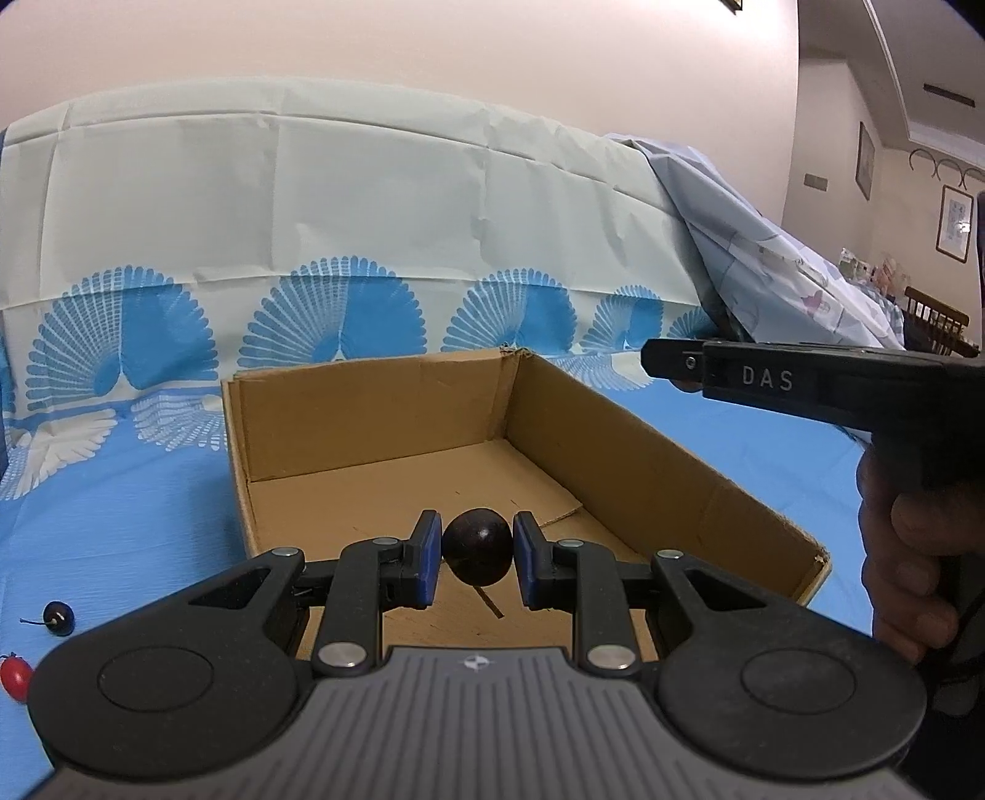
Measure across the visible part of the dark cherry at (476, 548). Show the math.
Real size ≈ 2.2 cm
Endpoints: (449, 566), (509, 528)
Size in the image = √((509 - 449)² + (566 - 528)²) = 71 px
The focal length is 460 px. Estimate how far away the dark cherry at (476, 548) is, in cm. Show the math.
Distance from the camera = focal length × real size / size in the image = 460 × 2.2 / 71 = 14.3 cm
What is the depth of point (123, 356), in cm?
43.0
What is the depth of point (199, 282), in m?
0.465
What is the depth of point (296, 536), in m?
0.321
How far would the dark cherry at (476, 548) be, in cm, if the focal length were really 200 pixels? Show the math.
Distance from the camera = focal length × real size / size in the image = 200 × 2.2 / 71 = 6.2 cm
